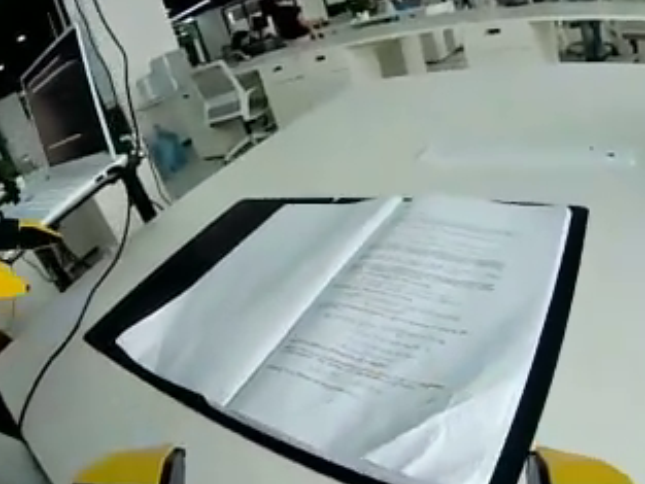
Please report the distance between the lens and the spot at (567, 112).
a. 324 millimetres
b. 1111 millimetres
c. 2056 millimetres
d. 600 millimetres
d.
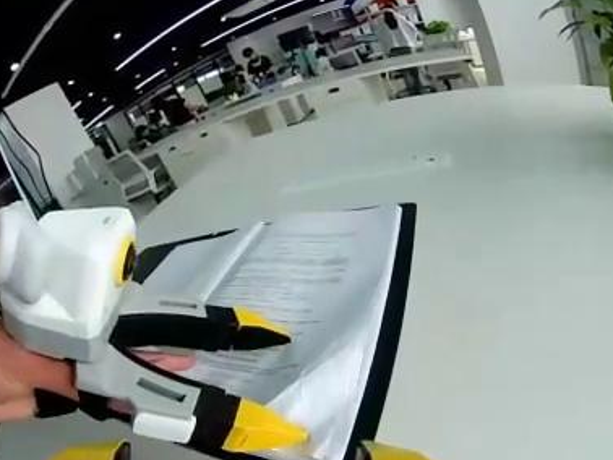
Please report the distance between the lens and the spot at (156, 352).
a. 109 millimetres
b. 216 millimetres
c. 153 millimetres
b.
